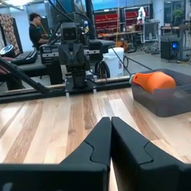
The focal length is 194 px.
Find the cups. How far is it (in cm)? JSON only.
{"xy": [152, 79], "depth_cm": 58.0}
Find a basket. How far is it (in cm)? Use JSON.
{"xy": [165, 96], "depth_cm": 50.1}
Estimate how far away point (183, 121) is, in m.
0.484
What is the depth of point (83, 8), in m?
1.498
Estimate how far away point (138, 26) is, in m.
5.042
